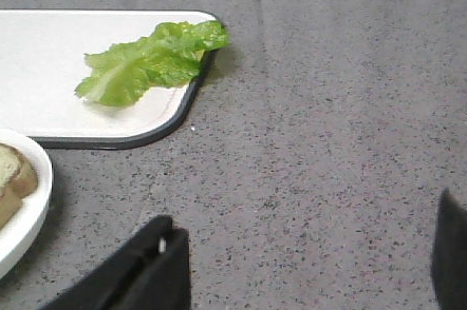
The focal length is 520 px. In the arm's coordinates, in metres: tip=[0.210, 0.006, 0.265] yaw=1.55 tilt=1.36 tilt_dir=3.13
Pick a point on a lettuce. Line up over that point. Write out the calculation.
Lettuce: at (164, 60)
Spot straight below the gripper: below the picture
Gap right in the picture ≈ -0.136 m
Gap up in the picture ≈ 0.346 m
Picture right, in the arm's axes = (cos(yaw), sin(yaw)) = (cos(1.55), sin(1.55)) = (0.021, 1.000)
Picture up, in the arm's axes = (-sin(yaw), cos(yaw)) = (-1.000, 0.021)
Move = gap right × picture right + gap up × picture up = -0.136 × (0.021, 1.000) + 0.346 × (-1.000, 0.021) = (-0.349, -0.129) m
Target = tip + move = (0.210, 0.006) + (-0.349, -0.129) = (-0.139, -0.123) m
Distance to move = √((-0.349)² + (-0.129)²) = 0.372 m
Lined up before the move (within 0.02 m)? 0.372 ≥ 0.02, so no
